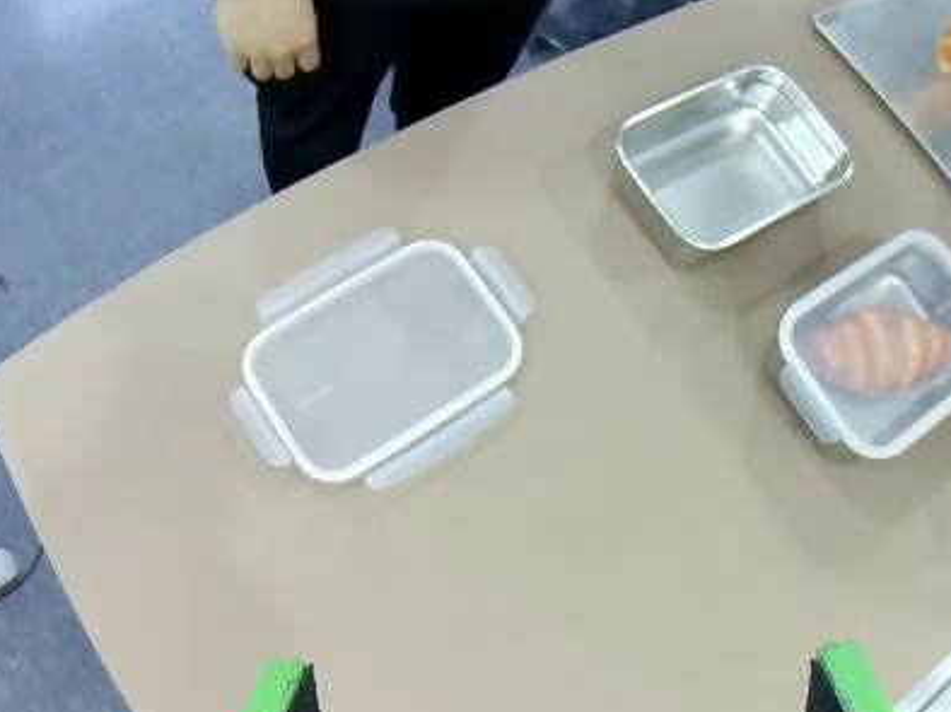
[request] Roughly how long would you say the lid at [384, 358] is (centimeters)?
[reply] Approximately 18.8 cm.
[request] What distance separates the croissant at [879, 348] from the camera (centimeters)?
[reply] Approximately 66.5 cm.
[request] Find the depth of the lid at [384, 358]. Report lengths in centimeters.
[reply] Approximately 62.2 cm.
